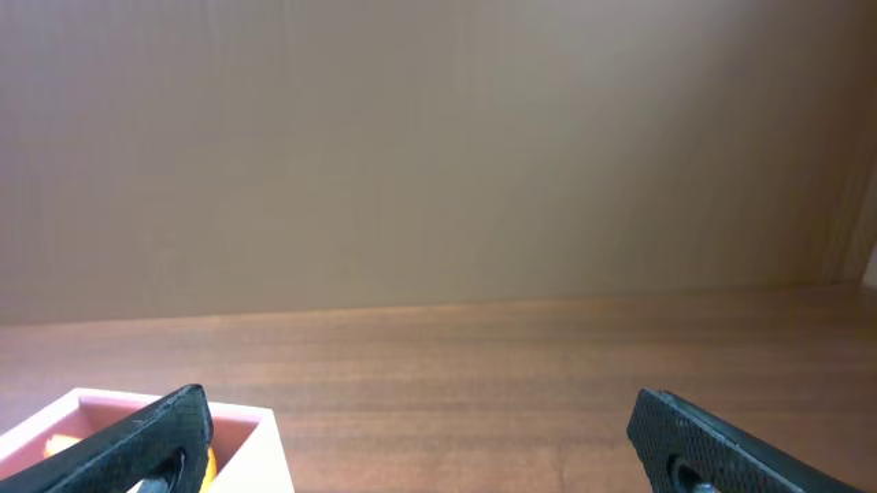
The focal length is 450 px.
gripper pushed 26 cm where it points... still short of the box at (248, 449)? no
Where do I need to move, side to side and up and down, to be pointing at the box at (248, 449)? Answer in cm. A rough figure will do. 12 cm left; 17 cm down
